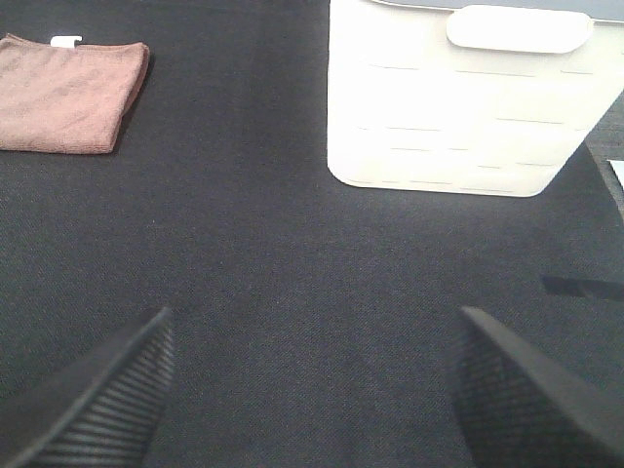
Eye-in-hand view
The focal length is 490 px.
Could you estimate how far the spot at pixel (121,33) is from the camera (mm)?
608 mm

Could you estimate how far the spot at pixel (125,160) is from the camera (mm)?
477 mm

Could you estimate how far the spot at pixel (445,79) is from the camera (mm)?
355 mm

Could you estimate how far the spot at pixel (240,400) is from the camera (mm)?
341 mm

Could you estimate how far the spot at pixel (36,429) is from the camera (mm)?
68 mm

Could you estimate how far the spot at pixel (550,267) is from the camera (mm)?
426 mm

